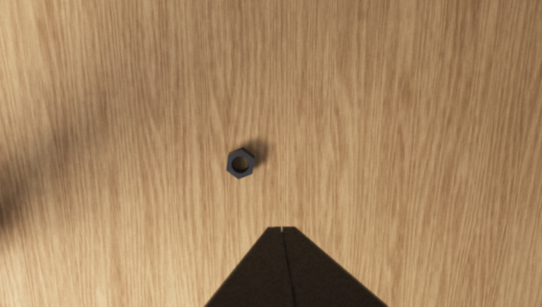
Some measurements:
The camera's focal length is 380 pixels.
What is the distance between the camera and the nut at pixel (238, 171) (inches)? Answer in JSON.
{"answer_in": 14.7}
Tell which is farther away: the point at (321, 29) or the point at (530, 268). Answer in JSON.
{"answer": "point at (530, 268)"}
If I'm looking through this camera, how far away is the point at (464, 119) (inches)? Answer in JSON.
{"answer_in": 14.8}
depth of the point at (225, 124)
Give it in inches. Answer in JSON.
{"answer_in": 14.7}
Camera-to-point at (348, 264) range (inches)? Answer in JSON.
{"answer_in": 16.1}
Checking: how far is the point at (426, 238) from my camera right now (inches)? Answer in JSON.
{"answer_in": 15.9}
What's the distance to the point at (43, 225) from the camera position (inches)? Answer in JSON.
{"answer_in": 15.5}
